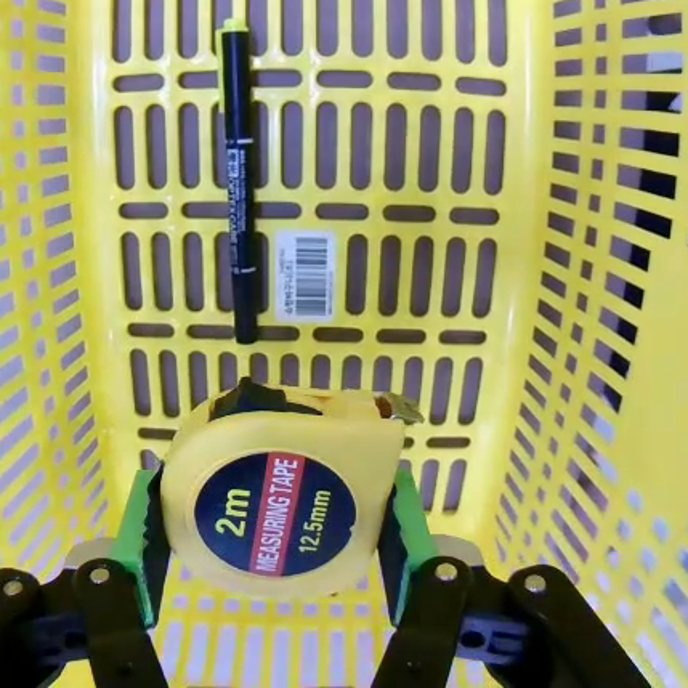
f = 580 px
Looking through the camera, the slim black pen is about 0.22 metres away.
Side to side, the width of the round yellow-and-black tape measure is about 0.05 metres.
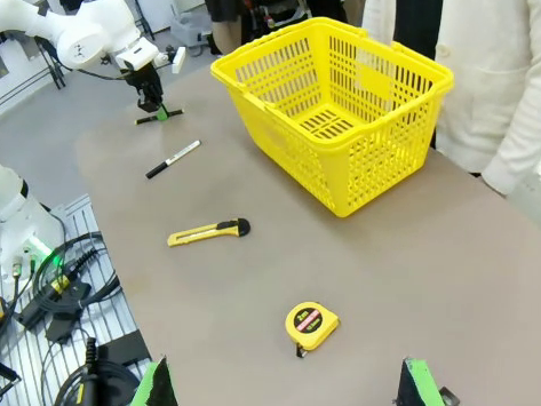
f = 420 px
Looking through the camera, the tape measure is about 0.53 metres away.
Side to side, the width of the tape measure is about 0.06 metres.
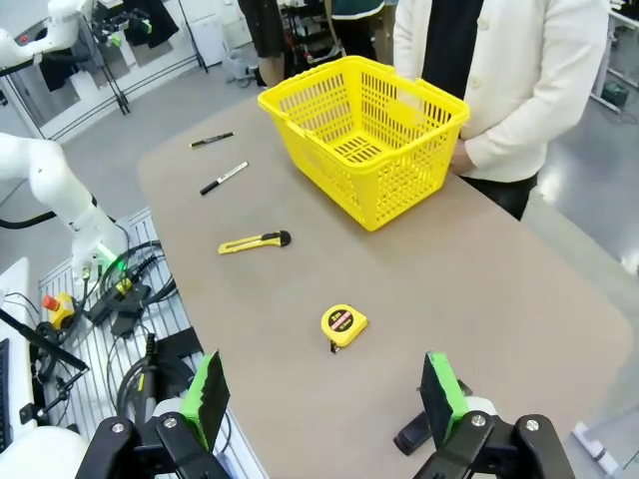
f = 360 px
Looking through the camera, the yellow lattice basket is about 0.83 metres away.
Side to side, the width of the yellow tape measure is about 0.06 metres.
